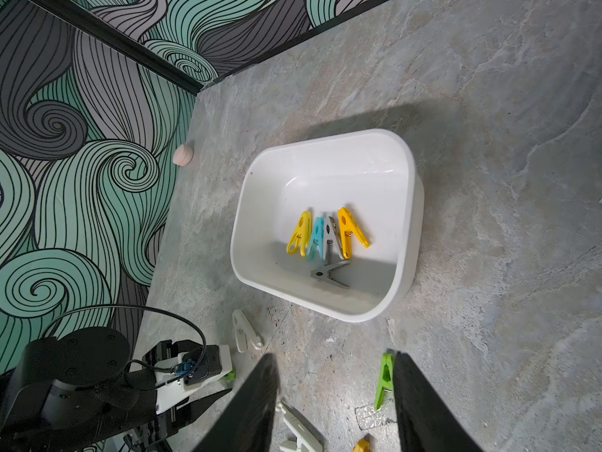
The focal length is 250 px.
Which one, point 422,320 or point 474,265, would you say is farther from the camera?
point 422,320

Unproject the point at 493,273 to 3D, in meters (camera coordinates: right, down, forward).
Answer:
(0.164, 0.038, 0.198)

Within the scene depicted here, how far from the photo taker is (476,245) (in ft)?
0.69

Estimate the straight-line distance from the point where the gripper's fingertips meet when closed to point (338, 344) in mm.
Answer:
210

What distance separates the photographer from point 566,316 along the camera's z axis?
164 millimetres

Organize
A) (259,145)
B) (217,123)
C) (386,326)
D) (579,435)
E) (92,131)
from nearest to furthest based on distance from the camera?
(579,435)
(386,326)
(259,145)
(217,123)
(92,131)

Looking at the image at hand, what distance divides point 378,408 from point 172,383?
0.24m

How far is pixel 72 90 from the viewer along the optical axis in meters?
0.62

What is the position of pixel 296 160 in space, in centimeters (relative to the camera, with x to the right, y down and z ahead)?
(-0.3, -8.2, 34.2)

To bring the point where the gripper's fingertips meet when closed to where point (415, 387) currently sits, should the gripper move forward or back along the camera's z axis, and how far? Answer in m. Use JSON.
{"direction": "back", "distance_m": 0.023}

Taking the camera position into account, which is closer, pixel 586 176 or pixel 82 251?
pixel 586 176

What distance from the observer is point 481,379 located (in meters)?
0.19

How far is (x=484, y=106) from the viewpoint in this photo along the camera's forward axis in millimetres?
226

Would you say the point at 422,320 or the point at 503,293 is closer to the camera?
the point at 503,293

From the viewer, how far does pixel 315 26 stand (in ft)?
1.48

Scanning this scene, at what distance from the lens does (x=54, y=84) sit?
599 millimetres

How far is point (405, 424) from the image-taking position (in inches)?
3.00

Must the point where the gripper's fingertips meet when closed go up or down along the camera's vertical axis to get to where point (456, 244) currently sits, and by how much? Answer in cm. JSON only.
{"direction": "up", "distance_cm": 3.4}

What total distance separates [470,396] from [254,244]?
29.4cm

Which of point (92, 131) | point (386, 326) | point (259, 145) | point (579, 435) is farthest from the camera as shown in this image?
point (92, 131)

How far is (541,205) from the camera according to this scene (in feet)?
0.60

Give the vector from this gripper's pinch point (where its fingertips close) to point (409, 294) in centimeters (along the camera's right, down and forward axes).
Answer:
(9.8, 1.4, 14.8)

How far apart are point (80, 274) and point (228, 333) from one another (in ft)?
1.53

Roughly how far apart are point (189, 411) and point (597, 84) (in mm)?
515

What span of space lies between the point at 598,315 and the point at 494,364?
0.08m

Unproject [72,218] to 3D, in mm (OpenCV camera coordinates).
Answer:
(-514, -16, 644)

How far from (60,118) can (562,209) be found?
2.837ft
